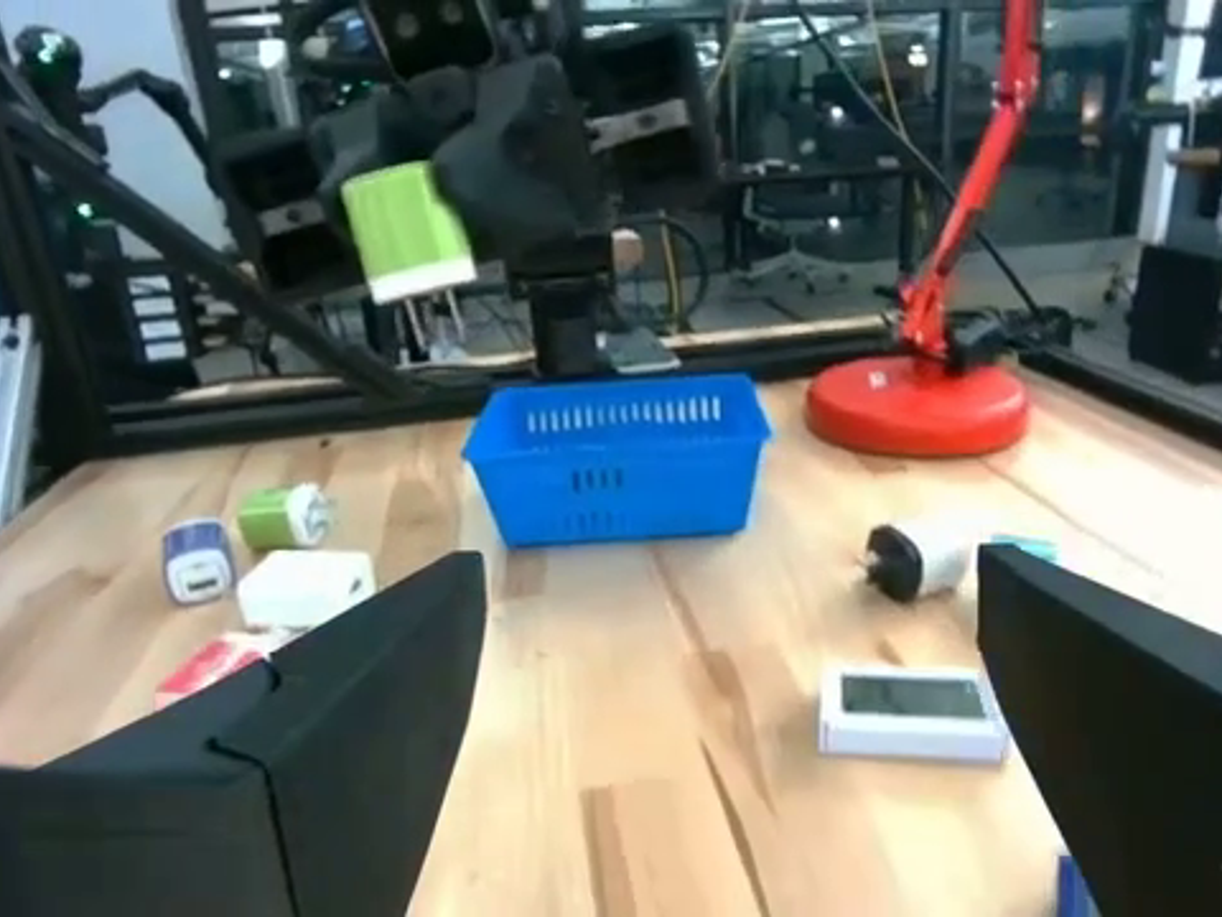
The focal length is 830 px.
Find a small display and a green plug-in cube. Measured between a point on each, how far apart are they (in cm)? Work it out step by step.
Small display: at (874, 696), depth ≈ 28.7 cm
Green plug-in cube: at (411, 240), depth ≈ 23.4 cm
Gap across the image ≈ 20.4 cm
Depth gap = 28.7 - 23.4 = 5.3 cm
Total distance = sqrt(gap across the image^2 + depth gap^2) = sqrt(20.4^2 + 5.3^2) = 21.1 cm
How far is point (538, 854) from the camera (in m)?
0.248
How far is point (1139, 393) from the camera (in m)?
0.562
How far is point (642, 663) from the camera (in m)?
0.332
